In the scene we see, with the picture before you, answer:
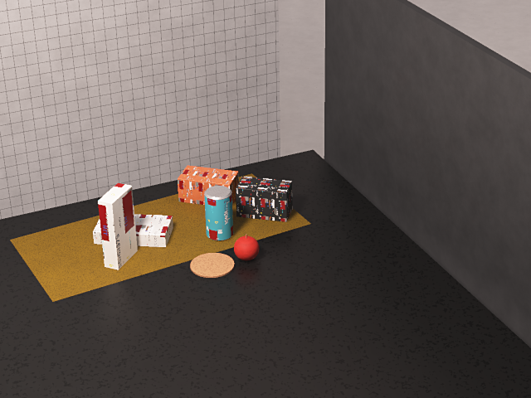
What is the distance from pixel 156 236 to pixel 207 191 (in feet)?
0.54

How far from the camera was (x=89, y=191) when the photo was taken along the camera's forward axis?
3216 millimetres

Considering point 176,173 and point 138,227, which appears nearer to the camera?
point 138,227

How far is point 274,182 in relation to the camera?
2.83m

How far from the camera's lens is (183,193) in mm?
2904

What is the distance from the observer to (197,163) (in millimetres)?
3324

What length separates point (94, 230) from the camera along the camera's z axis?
2736 millimetres

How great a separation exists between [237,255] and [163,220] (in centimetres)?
23.3

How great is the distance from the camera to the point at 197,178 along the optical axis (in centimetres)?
288.5

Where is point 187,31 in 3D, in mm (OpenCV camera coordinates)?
(-216, -460, 3120)

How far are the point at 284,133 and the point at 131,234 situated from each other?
242.5 centimetres

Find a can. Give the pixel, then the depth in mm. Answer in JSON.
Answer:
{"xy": [218, 213], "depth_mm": 2705}

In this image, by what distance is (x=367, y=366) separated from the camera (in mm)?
2309

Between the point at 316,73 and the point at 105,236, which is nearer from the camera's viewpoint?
the point at 105,236

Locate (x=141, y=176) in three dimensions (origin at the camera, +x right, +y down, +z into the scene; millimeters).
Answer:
(-357, -66, 3264)

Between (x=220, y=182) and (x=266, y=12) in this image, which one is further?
(x=266, y=12)

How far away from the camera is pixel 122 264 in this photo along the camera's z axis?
265.5 cm

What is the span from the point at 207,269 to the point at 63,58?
768mm
